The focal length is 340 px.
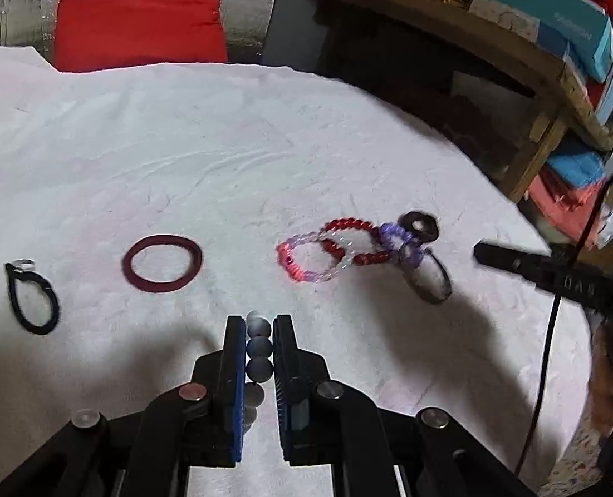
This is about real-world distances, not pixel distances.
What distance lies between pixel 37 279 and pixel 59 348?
0.05 metres

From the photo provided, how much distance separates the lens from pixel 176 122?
0.36 m

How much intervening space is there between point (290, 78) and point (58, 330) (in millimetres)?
596

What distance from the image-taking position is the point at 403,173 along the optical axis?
0.43 meters

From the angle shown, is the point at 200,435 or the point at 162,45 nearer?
the point at 200,435

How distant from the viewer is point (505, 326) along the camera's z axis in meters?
0.28

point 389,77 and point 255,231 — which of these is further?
point 389,77

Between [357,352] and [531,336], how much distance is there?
0.21 meters

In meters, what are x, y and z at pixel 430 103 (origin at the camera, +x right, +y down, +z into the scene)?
(0.366, -0.404, 0.868)

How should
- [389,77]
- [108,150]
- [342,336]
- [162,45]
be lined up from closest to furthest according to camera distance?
1. [342,336]
2. [108,150]
3. [162,45]
4. [389,77]

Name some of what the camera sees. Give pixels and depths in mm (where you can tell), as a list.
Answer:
- pale bead bracelet (258, 348)
- dark red ring (161, 263)
- red bracelet (352, 240)
- pink bracelet (299, 259)
- white cloth (143, 168): 283 mm

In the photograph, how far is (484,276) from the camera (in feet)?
1.07

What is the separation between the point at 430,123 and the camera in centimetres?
88.9

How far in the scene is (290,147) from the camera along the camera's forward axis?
38.2 cm

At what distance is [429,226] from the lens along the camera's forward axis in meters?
0.35

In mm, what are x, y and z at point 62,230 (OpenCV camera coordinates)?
(-180, -12, 208)

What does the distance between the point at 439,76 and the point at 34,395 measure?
1.04m

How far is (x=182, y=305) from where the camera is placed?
20.2 cm
